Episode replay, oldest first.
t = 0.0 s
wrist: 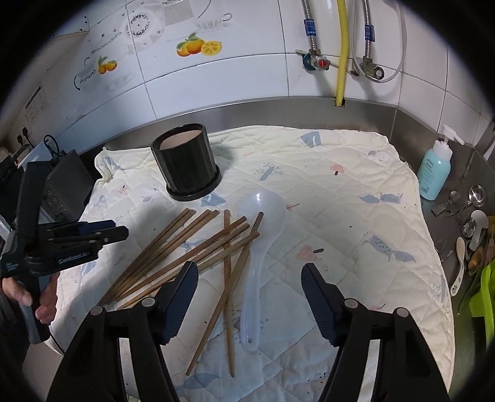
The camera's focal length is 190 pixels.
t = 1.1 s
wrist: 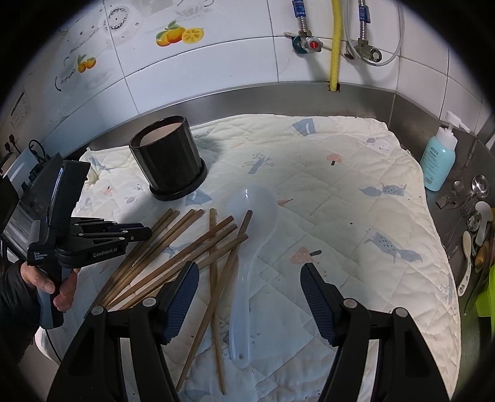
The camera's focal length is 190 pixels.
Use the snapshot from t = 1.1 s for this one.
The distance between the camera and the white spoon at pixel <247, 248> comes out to 8.9 in.
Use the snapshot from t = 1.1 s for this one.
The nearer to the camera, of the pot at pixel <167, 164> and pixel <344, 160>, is the pot at pixel <167, 164>.
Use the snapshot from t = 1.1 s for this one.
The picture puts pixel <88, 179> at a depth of 15.0 in.
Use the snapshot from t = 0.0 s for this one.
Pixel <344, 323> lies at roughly 2.6 in from the camera.
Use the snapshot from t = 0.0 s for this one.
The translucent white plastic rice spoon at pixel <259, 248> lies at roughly 9.9 in from the camera.
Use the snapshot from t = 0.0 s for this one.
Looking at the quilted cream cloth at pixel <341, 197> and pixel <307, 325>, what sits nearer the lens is pixel <307, 325>.
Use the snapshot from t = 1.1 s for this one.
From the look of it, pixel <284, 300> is 7.0 in from the camera.
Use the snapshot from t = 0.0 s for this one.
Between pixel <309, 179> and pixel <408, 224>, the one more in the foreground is pixel <408, 224>.
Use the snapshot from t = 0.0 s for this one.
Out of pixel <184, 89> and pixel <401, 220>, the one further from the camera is pixel <184, 89>.
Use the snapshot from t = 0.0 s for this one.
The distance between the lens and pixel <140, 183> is 16.0 in.
